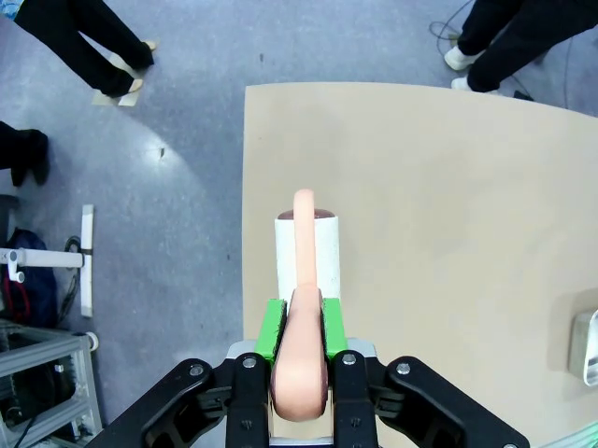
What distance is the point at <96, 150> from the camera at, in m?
1.395m
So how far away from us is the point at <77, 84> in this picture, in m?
1.431m
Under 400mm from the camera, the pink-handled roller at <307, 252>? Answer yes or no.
Yes
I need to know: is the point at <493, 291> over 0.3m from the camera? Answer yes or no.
Yes
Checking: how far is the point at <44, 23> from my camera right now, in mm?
752mm
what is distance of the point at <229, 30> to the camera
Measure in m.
1.410m
